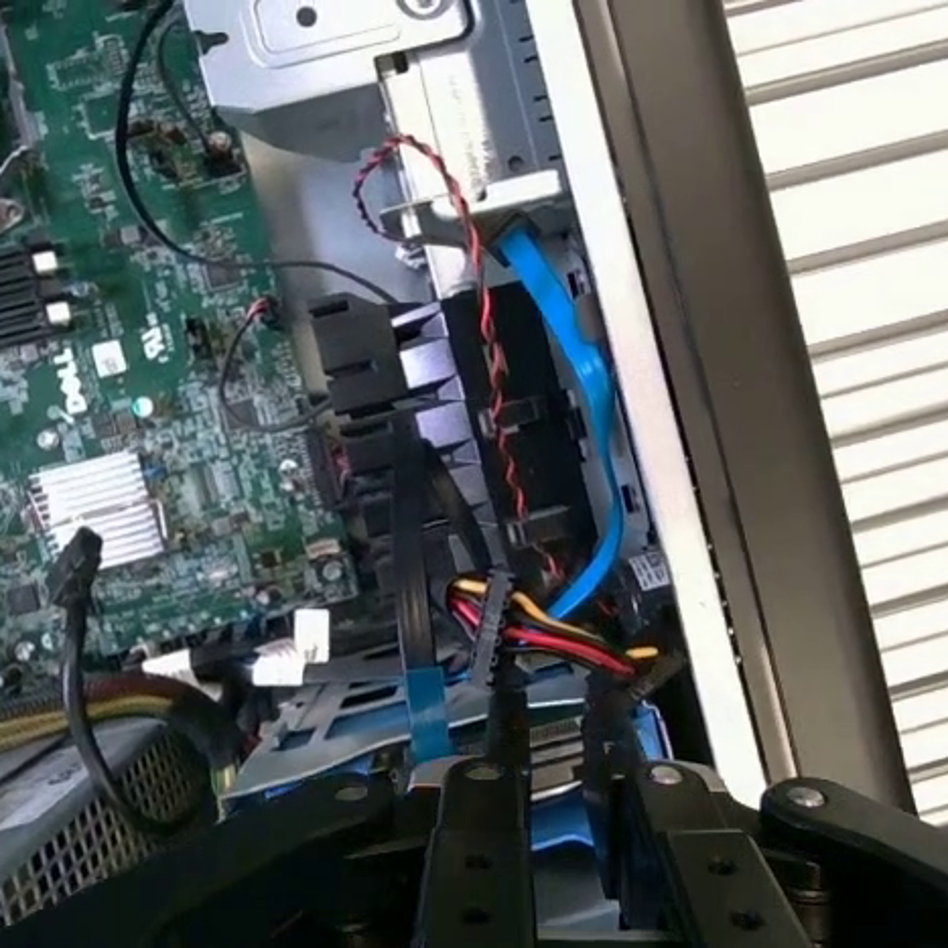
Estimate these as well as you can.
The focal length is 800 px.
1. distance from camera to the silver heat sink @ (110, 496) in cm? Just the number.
32.5
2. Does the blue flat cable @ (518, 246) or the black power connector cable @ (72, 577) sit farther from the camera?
black power connector cable
